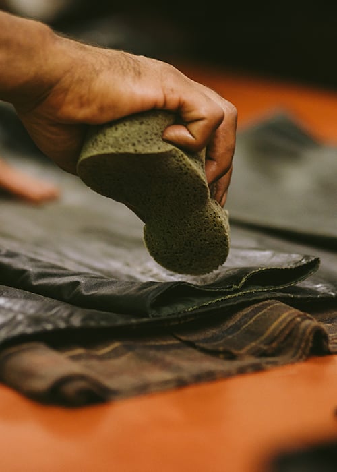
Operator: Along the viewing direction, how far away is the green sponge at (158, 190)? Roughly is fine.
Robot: It's roughly 0.63m from the lens.
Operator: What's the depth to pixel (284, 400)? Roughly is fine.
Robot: 0.58m, roughly.
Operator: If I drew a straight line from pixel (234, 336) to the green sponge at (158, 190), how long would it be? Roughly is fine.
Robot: Straight line: 0.10m.
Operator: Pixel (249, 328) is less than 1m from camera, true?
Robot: yes
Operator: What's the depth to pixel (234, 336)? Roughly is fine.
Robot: Estimated at 0.63m.
